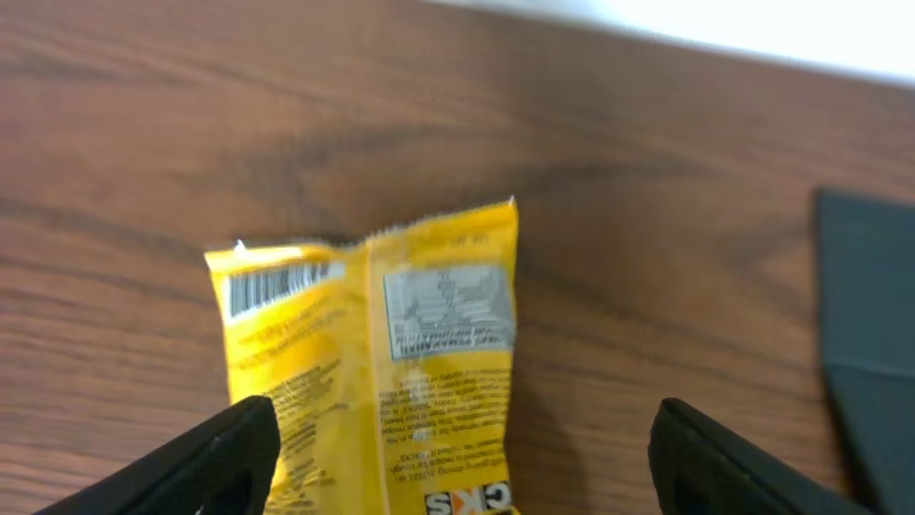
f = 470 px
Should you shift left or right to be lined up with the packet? left
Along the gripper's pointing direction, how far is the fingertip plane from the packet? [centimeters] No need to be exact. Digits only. 4
